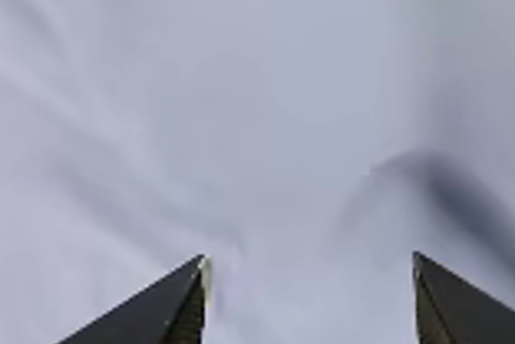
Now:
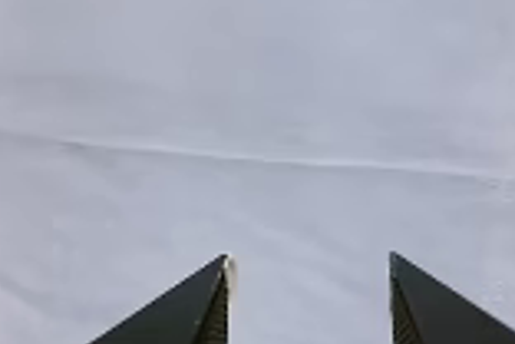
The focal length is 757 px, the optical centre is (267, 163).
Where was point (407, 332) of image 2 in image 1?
on the gripper
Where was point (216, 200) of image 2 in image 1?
hidden
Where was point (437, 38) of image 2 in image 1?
out of view
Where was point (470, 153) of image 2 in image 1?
out of view
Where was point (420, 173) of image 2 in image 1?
out of view
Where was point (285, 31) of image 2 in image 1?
out of view
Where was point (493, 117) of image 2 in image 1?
out of view
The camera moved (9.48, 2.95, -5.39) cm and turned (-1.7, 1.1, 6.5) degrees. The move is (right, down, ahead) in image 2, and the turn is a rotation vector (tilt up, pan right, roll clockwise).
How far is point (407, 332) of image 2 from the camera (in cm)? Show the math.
Match in image 1: it moves with the camera, so can't triangulate
Depth by eye ≈ 14.7 cm
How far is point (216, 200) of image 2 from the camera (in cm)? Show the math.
Match in image 1: hidden, so can't triangulate
Depth by eye ≈ 37.0 cm
